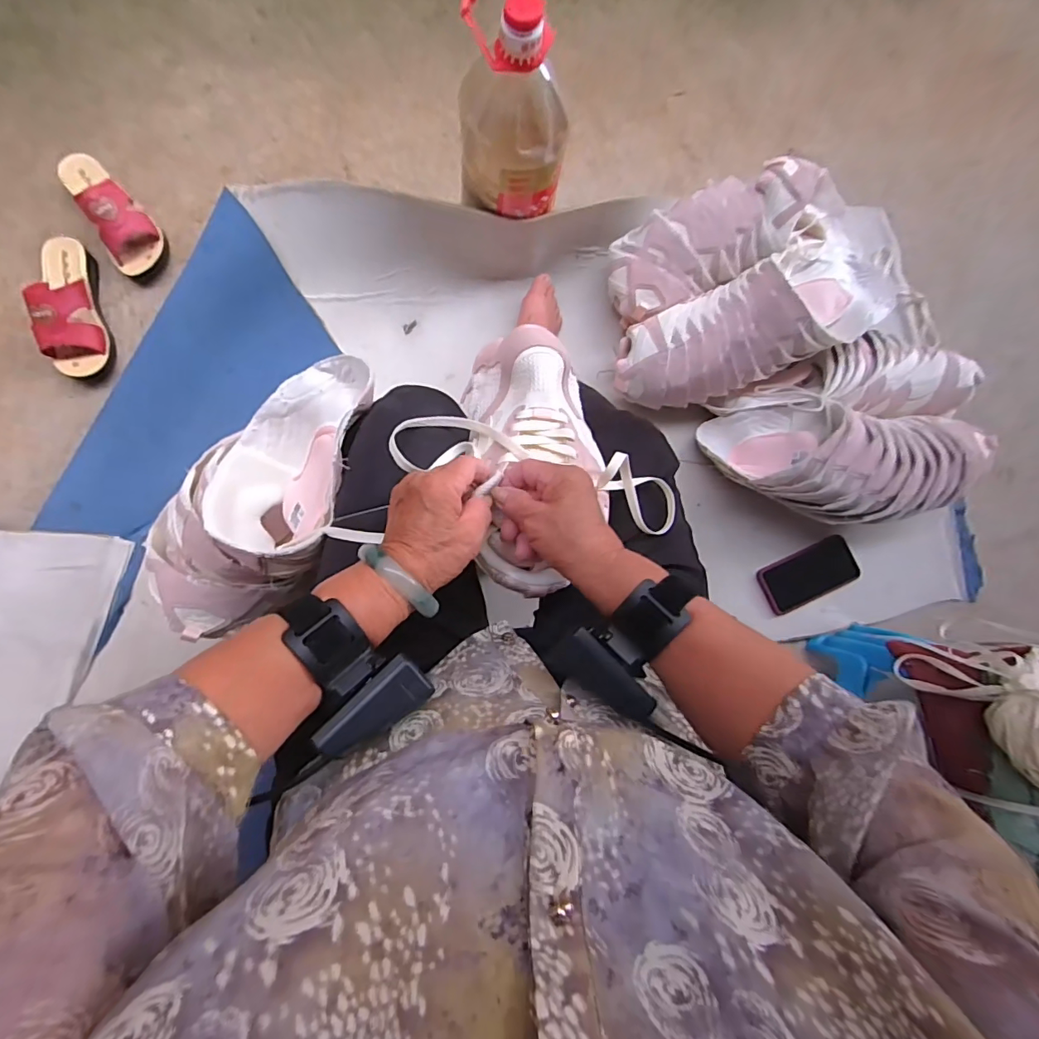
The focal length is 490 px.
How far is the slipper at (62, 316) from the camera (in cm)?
76.1
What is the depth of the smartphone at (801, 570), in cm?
82.7
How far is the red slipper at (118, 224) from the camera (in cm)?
77.8
